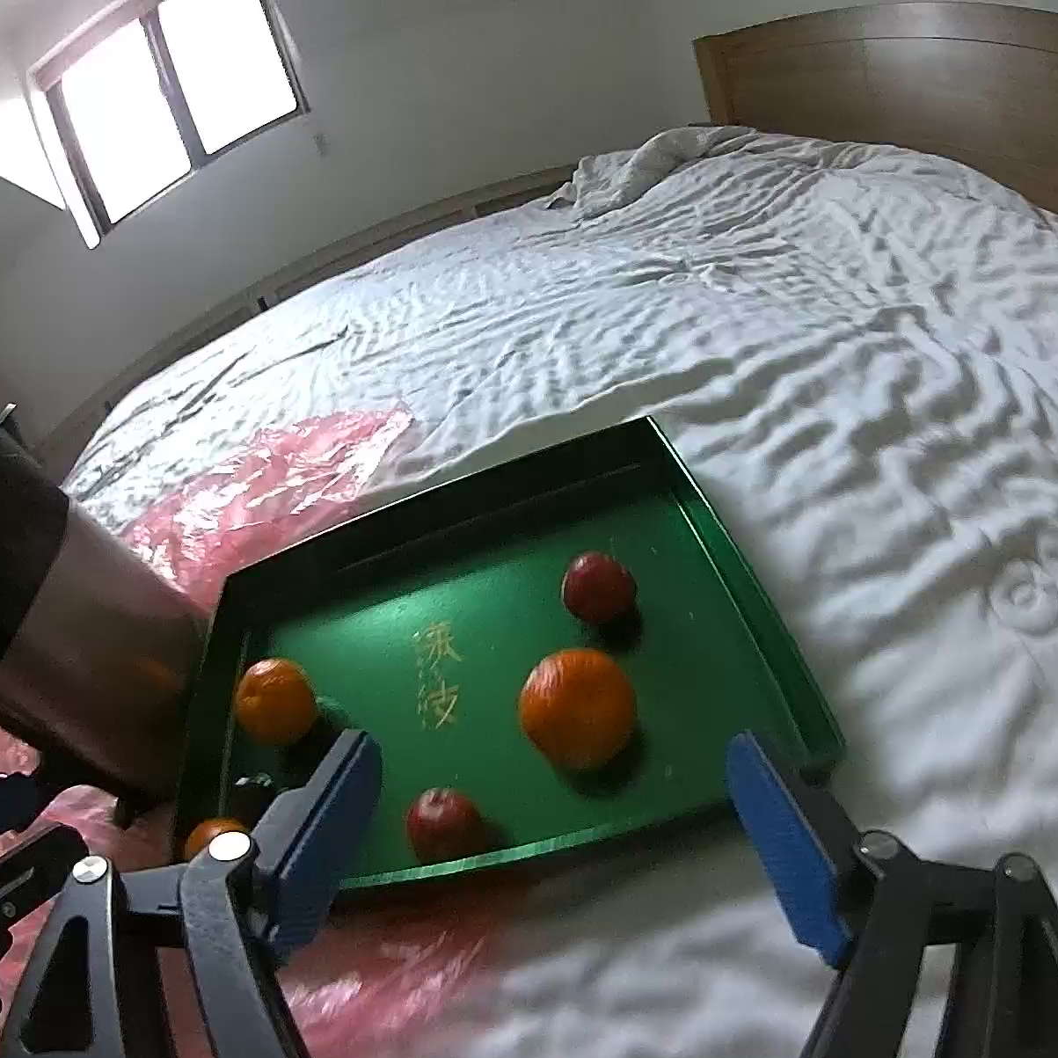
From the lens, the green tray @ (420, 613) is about 291 mm away.
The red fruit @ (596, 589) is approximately 33 mm in width.
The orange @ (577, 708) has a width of 45 mm.
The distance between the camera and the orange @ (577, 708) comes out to 191 mm.
